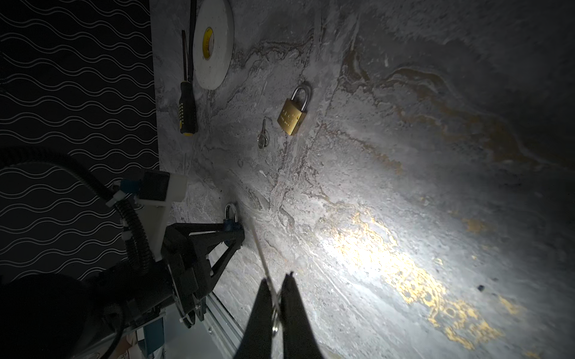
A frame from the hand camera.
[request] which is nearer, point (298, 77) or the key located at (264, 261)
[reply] point (298, 77)
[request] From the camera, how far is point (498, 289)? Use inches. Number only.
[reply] 4.2
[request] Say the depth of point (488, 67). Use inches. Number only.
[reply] 4.0
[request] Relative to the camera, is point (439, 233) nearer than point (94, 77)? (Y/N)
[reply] Y
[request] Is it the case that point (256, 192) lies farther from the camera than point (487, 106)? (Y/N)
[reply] Y
